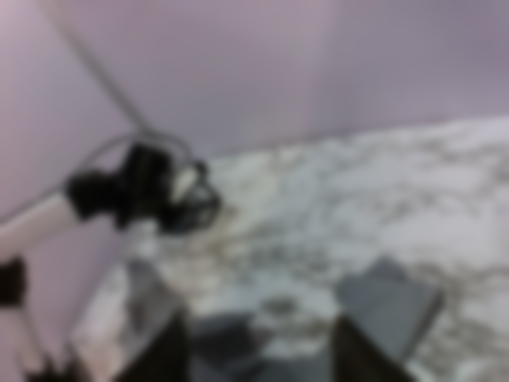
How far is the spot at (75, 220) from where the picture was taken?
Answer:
349 mm, roughly.
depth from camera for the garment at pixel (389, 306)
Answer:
It's 260 mm away.
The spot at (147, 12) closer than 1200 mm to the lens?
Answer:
yes
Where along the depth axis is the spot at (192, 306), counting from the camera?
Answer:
It's roughly 451 mm from the lens.
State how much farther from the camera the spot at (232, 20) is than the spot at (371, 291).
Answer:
179 mm more distance.
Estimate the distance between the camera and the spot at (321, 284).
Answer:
354 mm.
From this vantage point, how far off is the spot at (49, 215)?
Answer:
328 mm from the camera.
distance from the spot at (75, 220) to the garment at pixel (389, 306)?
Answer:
roughly 441 mm
